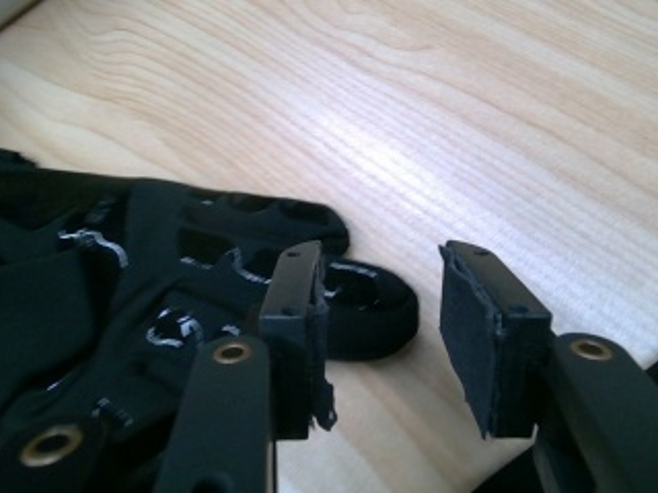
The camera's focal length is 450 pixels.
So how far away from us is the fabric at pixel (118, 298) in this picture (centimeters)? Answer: I'd say 14.0cm.
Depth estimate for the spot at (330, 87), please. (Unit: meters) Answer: 0.172m, roughly.
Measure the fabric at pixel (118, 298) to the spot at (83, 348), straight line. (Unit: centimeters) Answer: approx 1.7cm
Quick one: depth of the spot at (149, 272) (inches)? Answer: The spot at (149, 272) sits about 5.5in away.
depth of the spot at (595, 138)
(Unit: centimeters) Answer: 13.8cm, roughly.
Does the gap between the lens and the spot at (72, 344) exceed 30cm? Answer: no
